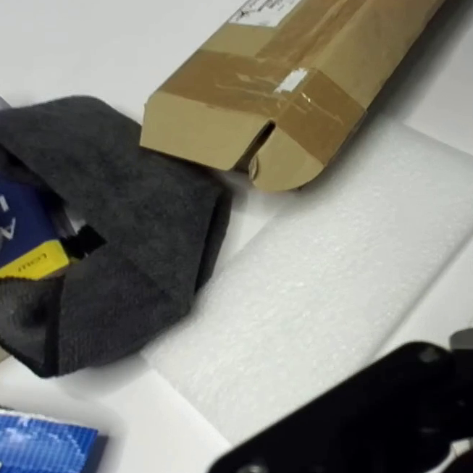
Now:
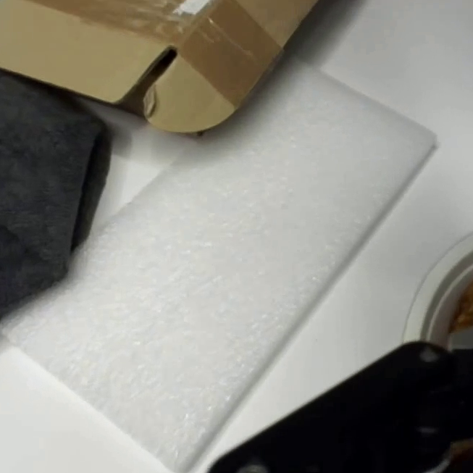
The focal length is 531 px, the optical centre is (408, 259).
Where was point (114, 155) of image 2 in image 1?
[233, 211]
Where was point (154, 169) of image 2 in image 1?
[262, 221]
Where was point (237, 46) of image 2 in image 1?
[326, 113]
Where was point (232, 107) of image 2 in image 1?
[321, 165]
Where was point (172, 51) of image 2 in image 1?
[272, 123]
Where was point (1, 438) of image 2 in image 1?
[140, 443]
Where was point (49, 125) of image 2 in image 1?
[182, 191]
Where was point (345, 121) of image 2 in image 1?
[423, 168]
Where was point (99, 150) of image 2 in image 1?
[220, 208]
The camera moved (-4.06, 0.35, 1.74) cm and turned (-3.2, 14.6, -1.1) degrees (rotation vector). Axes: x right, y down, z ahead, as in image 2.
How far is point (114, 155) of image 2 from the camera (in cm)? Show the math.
Same point in image 1: (233, 211)
Lens distortion: small
Without the rotation = (233, 211) rotated by (3.2, -14.6, 1.1) degrees = (65, 167)
Disparity in x = 65 − 114 = -49 px
Pixels from centre = 65 − 408 = -343 px
Depth = (focal length × move right − pixels from centre × move ahead) / disparity = (531 × (-4.06) − (-343) × 1.74) / (-49) = (-2155.86 − (-596.82)) / (-49) = -1559.04 / (-49) = 31.8 cm
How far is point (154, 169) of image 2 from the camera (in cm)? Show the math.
Same point in image 1: (262, 221)
Lens distortion: small
Without the rotation = (262, 221) rotated by (3.2, -14.6, 1.1) degrees = (101, 180)
Disparity in x = 101 − 154 = -53 px
Pixels from centre = 101 − 408 = -307 px
Depth = (focal length × move right − pixels from centre × move ahead) / disparity = (531 × (-4.06) − (-307) × 1.74) / (-53) = (-2155.86 − (-534.18)) / (-53) = -1621.68 / (-53) = 30.6 cm
